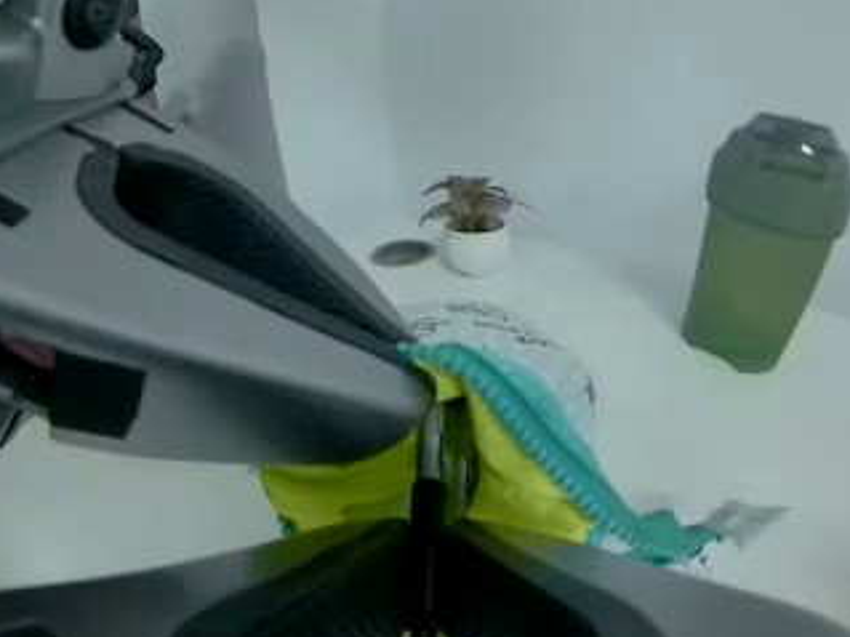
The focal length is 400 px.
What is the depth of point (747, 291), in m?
0.205
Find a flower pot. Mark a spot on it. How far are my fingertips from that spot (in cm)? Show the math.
Where the fingertips would meet: pixel (413, 513), depth ≈ 10.7 cm
Flower pot: pixel (472, 254), depth ≈ 34.1 cm
Ahead = object depth - fingertip depth = 34.1 - 10.7 = 23.4 cm
Right of the fingertips ≈ 3.6 cm
Down from the fingertips ≈ -11.3 cm
Straight-line distance = √(ahead² + right² + down²) = √(23.4² + 3.6² + (-11.3)²) = 26.2 cm
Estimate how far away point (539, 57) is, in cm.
39.6
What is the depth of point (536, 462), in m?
0.096
